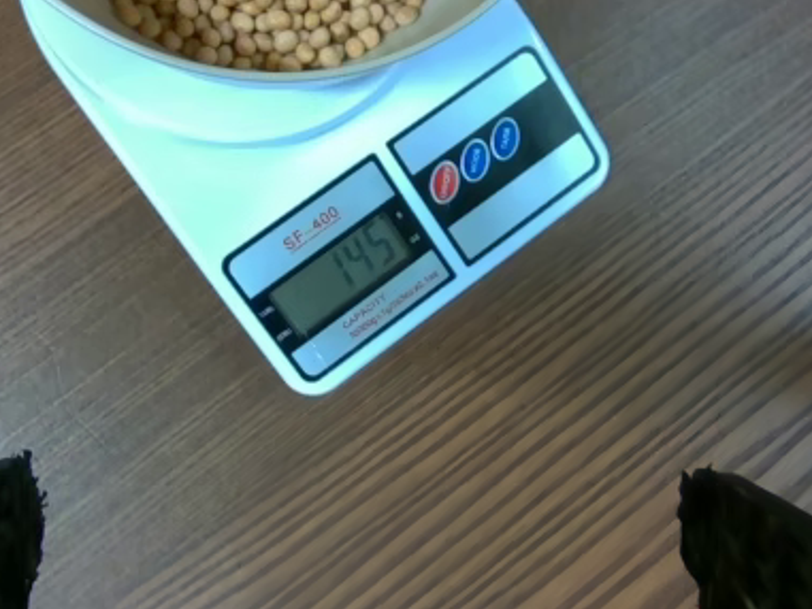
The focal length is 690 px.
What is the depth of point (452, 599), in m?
0.273
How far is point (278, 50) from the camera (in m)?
0.214
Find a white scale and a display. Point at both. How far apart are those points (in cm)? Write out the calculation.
White scale: at (408, 169), depth ~ 25.3 cm
Display: at (369, 252), depth ~ 25.3 cm
Difference in the image plane ~ 3.3 cm
Depth difference = 25.3 - 25.3 = 0.0 cm
Distance = sqrt(difference in the image plane**2 + depth difference**2) = sqrt(3.3**2 + 0.0**2) = 3.3 cm
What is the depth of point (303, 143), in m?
0.243
